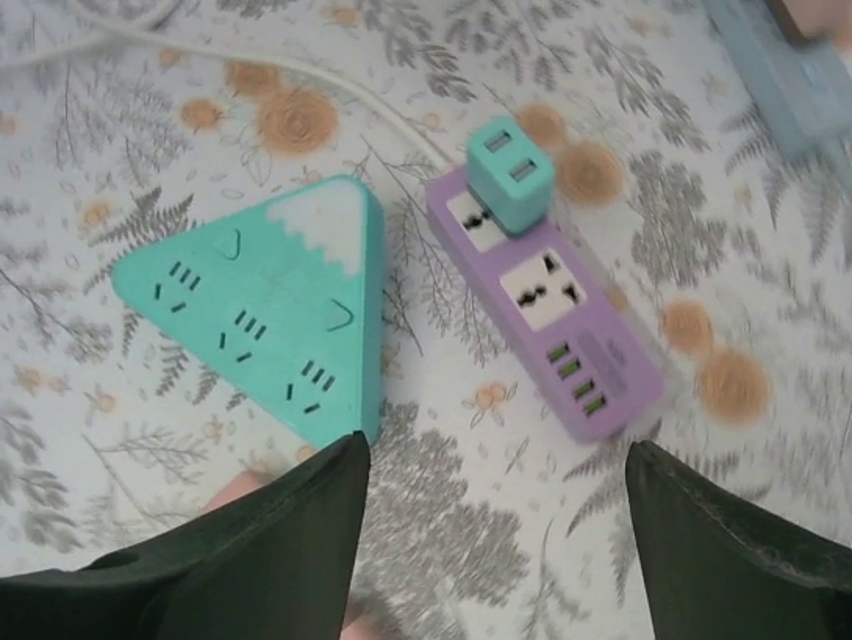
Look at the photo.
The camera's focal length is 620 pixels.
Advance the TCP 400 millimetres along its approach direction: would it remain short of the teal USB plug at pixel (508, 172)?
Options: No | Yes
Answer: No
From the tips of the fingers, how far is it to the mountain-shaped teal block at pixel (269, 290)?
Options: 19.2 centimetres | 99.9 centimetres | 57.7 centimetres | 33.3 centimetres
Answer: 19.2 centimetres
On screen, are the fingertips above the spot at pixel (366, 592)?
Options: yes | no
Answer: yes
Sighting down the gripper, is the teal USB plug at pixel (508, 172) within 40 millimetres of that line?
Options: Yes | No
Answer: Yes
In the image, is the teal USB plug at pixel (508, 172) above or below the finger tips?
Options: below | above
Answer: above
